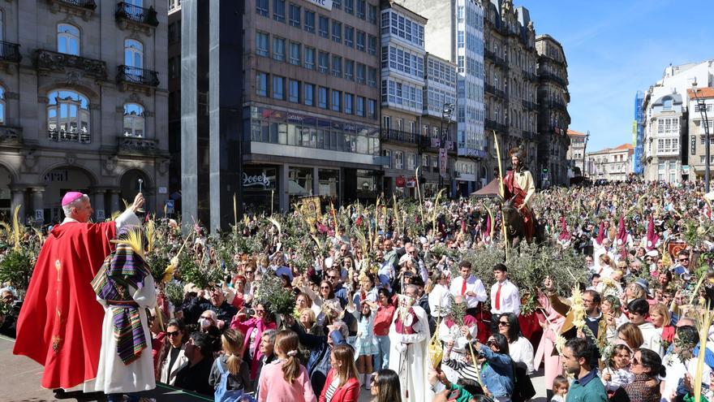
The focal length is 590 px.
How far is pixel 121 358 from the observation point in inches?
175

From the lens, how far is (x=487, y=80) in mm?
65750

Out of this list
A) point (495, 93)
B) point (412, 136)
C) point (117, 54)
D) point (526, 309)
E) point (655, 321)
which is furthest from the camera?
point (495, 93)

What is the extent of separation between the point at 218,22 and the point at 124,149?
1877cm

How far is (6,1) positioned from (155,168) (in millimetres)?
10512

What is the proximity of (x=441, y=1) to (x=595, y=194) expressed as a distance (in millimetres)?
33414

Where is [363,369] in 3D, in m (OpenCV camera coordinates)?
(0.09, 2.16, 7.52)

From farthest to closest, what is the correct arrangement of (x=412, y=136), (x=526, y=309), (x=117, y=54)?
(x=412, y=136)
(x=117, y=54)
(x=526, y=309)

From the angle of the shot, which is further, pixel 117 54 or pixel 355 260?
pixel 117 54

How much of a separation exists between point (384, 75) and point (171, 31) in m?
17.2

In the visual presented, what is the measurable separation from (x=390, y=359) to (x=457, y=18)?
56960 mm

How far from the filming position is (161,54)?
33062 millimetres

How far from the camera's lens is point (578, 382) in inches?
182

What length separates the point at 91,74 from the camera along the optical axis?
96.7 ft

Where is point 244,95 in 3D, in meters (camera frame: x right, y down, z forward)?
(-6.86, -6.44, 35.84)

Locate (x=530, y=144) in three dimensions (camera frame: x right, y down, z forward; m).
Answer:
(23.06, -7.56, 78.19)

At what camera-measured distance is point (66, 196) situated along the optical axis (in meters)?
4.99

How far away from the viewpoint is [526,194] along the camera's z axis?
41.9ft

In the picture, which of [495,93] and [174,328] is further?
[495,93]

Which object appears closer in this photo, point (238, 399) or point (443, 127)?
point (238, 399)

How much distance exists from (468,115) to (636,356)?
57.0m

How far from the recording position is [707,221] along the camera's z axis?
14.9 m

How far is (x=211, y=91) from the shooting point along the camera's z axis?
48.2 feet
